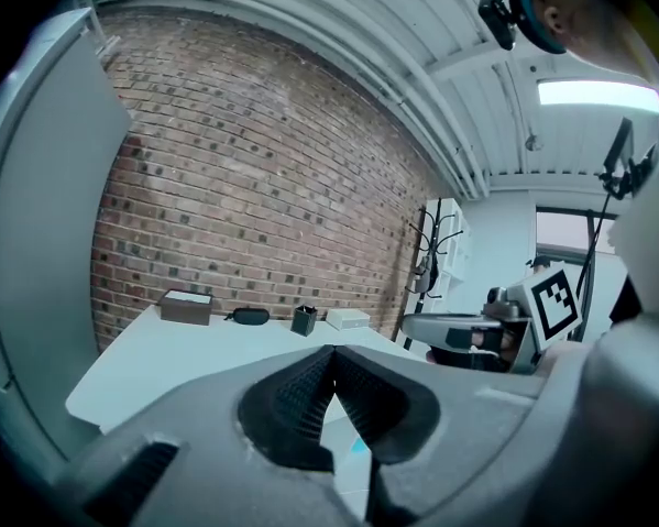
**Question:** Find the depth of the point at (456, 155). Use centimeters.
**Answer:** Approximately 135.5 cm.

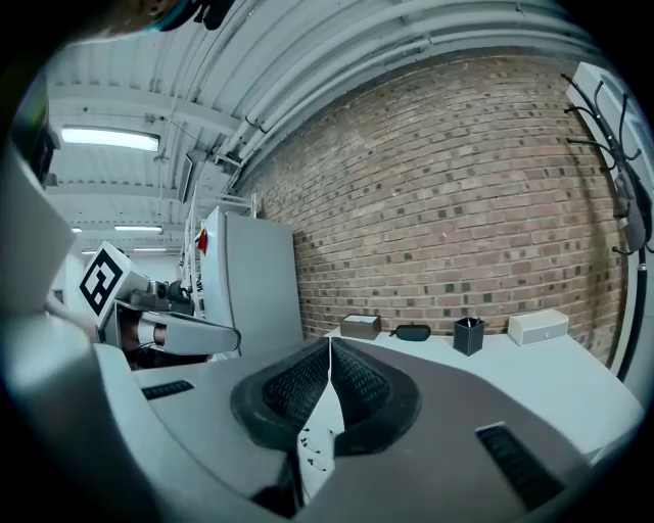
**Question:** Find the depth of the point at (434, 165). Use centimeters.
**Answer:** Approximately 61.9 cm.

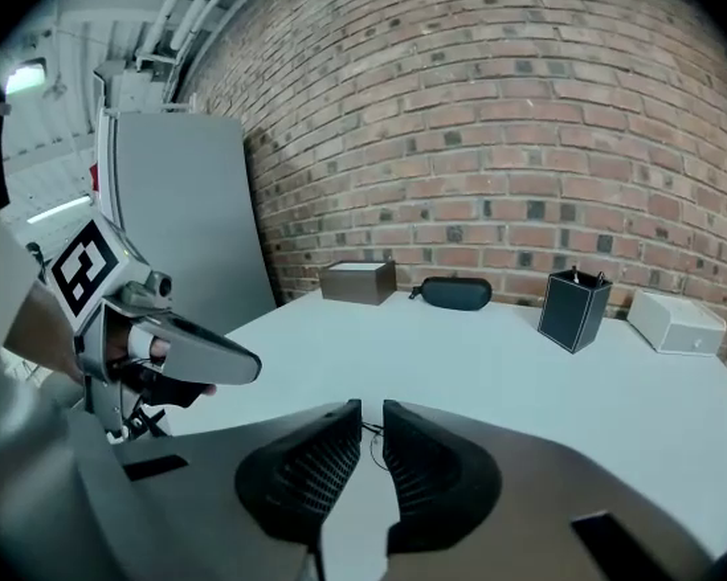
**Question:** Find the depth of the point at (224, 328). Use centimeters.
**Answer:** Approximately 68.9 cm.

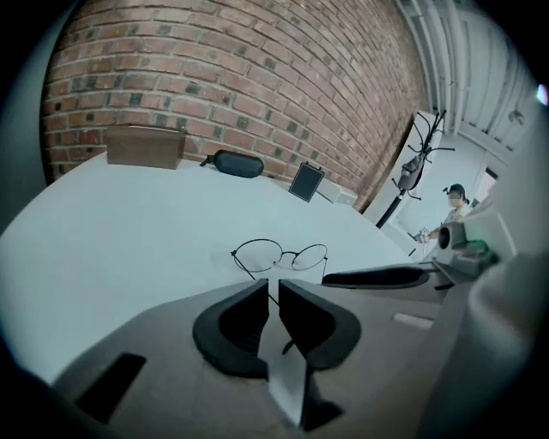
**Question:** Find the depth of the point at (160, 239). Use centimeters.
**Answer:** Approximately 13.3 cm.

